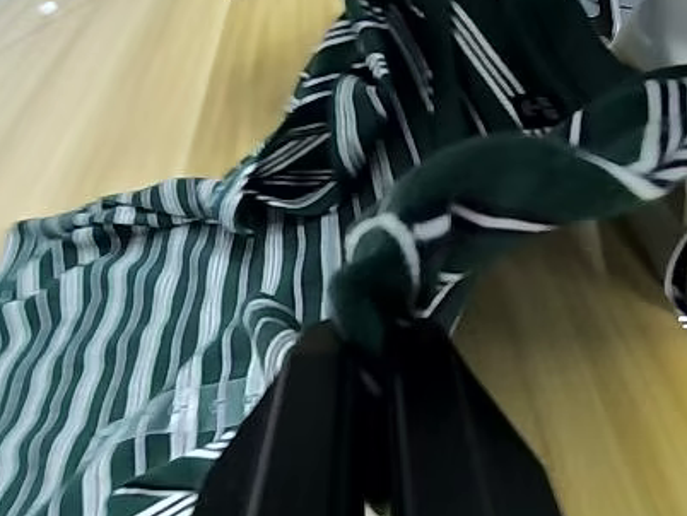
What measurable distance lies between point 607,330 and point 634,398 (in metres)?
0.027

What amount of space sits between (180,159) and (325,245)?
0.593 ft

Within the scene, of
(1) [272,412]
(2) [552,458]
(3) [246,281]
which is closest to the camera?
(1) [272,412]

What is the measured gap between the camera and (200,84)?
43.5 centimetres

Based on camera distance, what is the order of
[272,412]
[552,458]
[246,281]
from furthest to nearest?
[246,281], [552,458], [272,412]

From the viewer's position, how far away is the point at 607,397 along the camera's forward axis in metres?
0.171

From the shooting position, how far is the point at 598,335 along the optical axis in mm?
187

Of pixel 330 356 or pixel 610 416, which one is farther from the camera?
pixel 610 416

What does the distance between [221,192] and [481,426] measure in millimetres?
235

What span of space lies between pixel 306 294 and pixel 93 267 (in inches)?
6.38

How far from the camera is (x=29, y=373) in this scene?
0.267 m

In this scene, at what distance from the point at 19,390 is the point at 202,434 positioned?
0.138 m

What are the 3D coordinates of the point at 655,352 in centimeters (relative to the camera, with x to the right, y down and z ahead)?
(10.6, 3.3, 17.7)

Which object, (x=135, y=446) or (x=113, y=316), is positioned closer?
(x=135, y=446)

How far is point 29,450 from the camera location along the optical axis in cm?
23.1

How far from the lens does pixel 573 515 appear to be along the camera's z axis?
0.493 feet

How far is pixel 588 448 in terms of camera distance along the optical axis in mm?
162

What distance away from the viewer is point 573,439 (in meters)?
0.165

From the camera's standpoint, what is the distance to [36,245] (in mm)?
338

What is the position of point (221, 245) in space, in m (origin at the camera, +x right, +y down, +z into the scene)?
(-0.065, -0.007, 0.275)

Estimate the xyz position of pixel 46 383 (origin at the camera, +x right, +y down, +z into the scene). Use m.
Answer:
(-0.151, 0.064, 0.257)

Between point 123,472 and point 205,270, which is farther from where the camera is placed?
point 205,270
